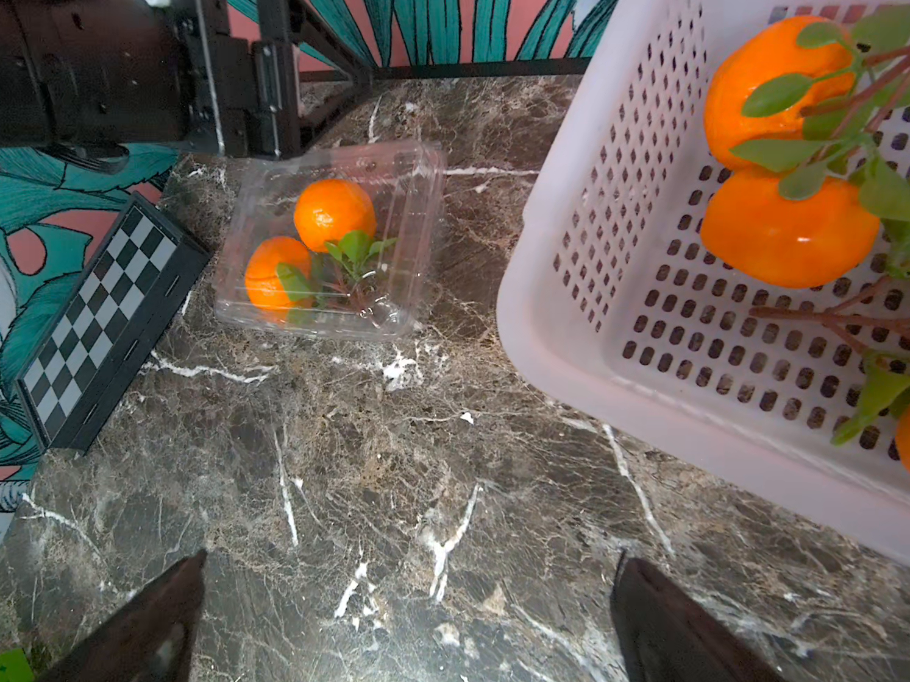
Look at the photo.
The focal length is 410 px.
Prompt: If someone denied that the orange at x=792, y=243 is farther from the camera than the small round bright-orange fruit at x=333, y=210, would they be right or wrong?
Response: right

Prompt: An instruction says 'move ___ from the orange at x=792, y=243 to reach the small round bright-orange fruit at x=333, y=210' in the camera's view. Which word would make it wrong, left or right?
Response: right

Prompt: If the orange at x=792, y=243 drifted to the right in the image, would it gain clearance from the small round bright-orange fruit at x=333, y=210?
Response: yes

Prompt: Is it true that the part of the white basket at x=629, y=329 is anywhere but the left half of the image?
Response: yes

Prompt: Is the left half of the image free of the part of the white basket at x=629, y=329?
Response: yes

